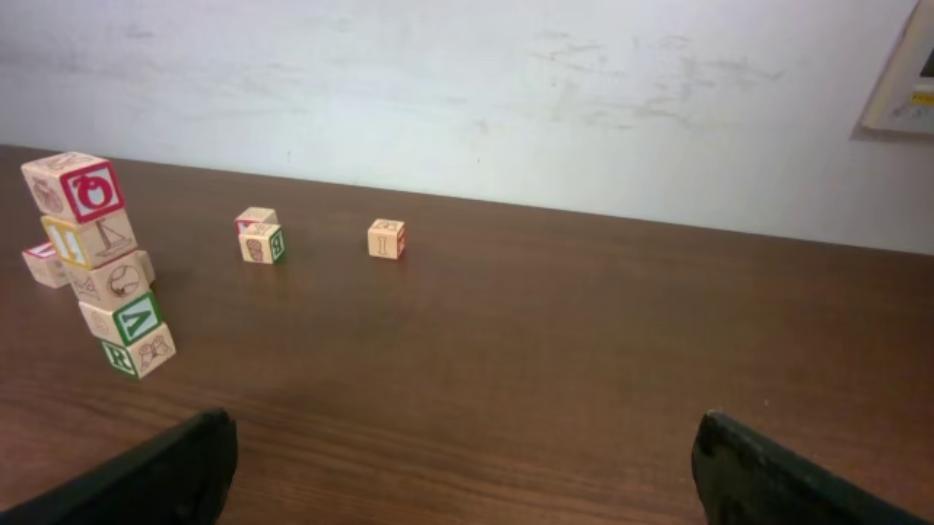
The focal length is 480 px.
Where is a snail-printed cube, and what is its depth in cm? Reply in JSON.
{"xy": [260, 238], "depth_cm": 45.2}
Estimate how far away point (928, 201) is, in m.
0.55
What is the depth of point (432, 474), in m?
0.28
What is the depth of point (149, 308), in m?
0.32
